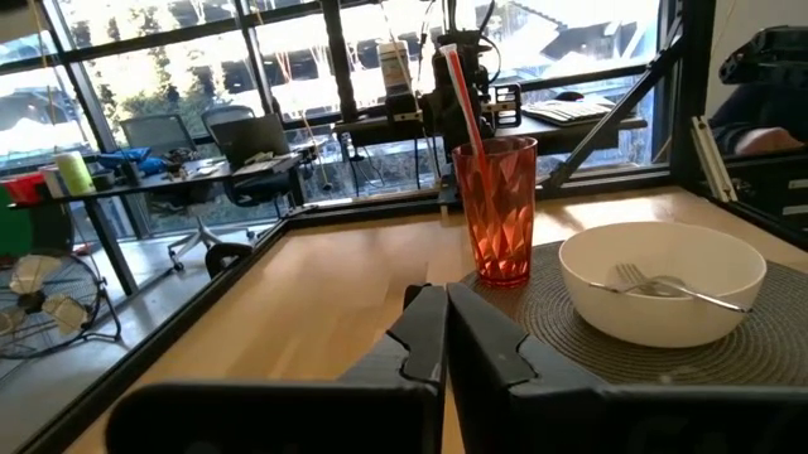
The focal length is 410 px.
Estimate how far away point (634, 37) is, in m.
3.073
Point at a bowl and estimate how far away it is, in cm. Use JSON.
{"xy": [691, 252], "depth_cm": 40.5}
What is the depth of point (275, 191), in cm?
270.9
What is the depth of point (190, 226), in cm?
358.1
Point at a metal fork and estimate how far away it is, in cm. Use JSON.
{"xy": [629, 273], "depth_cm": 43.6}
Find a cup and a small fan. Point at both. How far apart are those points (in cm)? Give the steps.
Cup: at (495, 180), depth ~ 42.7 cm
Small fan: at (48, 295), depth ~ 227.7 cm
Gap across the image ~ 215.8 cm
Depth gap = 227.7 - 42.7 = 185.0 cm
Total distance = sqrt(gap across the image**2 + depth gap**2) = sqrt(215.8**2 + 185.0**2) = 284.2 cm
